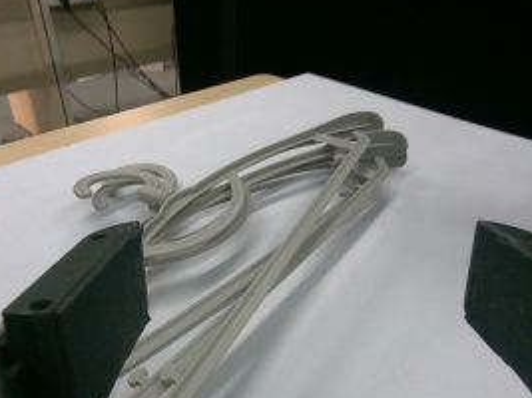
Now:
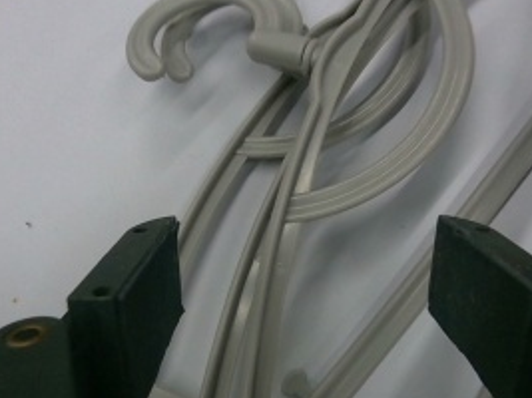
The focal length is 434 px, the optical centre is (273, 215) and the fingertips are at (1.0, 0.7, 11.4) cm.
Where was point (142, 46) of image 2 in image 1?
[83, 189]
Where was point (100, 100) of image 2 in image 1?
[46, 217]
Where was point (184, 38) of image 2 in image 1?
[109, 194]
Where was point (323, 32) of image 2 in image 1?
[180, 194]
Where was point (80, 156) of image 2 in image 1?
[22, 240]
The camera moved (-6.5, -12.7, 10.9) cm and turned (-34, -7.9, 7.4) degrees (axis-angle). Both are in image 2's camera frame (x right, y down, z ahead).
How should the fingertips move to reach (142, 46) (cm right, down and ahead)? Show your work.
Same point in image 1: (83, 189)
Lens distortion: small
Without the rotation = (83, 189) rotated by (34, 7.9, -7.4) degrees = (98, -77)
Disparity in y = -77 - 46 = -123 px
Pixels from centre = -77 - 215 = -292 px
Depth = (focal length * move down - pixels from centre * move ahead) / disparity = (434 * (-12.7) - (-292) * 10.9) / (-123) = (-5511.8 - (-3182.8)) / (-123) = -2329 / (-123) = 18.9 cm
Right of the camera = (x - centre x) * depth / focal length = (142 - 273) * 18.9 / 434 = -5.7 cm
Down from the camera = (y - centre y) * depth / focal length = (46 - 215) * 18.9 / 434 = -7.4 cm
From the fingertips = (right, down, depth) - fingertips = (-5.7, -7.4, 18.9) - (1.0, 0.7, 11.4) = (-6.7, -8.1, 7.5) cm
If I closed now, would that point be between the fingertips? no
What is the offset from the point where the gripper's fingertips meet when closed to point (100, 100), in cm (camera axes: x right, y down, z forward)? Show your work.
Same point in image 1: (46, 217)
Lens distortion: small
Without the rotation = (46, 217) rotated by (34, 7.9, -7.4) degrees = (72, -32)
Disparity in y = -32 - 100 = -132 px
Pixels from centre = -32 - 215 = -247 px
Depth = (focal length * move down - pixels from centre * move ahead) / disparity = (434 * (-12.7) - (-247) * 10.9) / (-132) = (-5511.8 - (-2692.3)) / (-132) = -2819.5 / (-132) = 21.4 cm
Right of the camera = (x - centre x) * depth / focal length = (100 - 273) * 21.4 / 434 = -8.5 cm
Down from the camera = (y - centre y) * depth / focal length = (100 - 215) * 21.4 / 434 = -5.7 cm
From the fingertips = (right, down, depth) - fingertips = (-8.5, -5.7, 21.4) - (1.0, 0.7, 11.4) = (-9.5, -6.4, 10.0) cm
If I closed now, would that point be between the fingertips? no
